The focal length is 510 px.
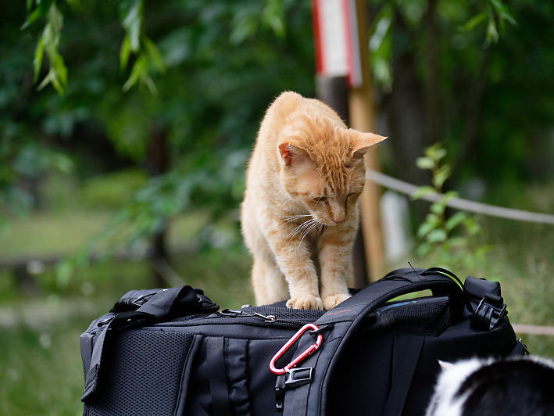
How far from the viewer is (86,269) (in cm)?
933

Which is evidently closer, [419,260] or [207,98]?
[419,260]

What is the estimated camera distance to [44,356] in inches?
149

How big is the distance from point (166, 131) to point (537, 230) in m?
3.84

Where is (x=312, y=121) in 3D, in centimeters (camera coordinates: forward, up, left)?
(173, 29, -12)

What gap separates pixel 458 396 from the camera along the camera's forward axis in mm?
1094

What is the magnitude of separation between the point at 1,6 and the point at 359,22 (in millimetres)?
2925

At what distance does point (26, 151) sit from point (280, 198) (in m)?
2.53

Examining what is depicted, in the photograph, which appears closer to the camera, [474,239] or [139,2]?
[139,2]

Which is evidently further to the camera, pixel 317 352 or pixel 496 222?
pixel 496 222

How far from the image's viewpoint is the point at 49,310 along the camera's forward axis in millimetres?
5864

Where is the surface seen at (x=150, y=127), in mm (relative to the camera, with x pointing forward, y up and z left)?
(5513, 884, 1384)

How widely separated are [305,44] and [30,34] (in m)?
2.64

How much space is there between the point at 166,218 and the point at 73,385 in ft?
5.24

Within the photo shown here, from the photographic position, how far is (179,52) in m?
3.65

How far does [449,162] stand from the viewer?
18.8ft

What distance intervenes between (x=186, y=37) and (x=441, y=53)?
3.13 meters

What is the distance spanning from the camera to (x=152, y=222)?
11.4 ft

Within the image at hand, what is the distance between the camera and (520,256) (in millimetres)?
3073

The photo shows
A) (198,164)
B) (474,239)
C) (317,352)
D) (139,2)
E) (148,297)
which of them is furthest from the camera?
(198,164)

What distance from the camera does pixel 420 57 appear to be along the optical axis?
564cm

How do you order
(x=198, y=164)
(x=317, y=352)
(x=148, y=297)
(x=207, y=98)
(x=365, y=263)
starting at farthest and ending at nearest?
(x=207, y=98)
(x=198, y=164)
(x=365, y=263)
(x=148, y=297)
(x=317, y=352)

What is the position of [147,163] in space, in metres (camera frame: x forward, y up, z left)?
(6.00, 0.53, 1.54)
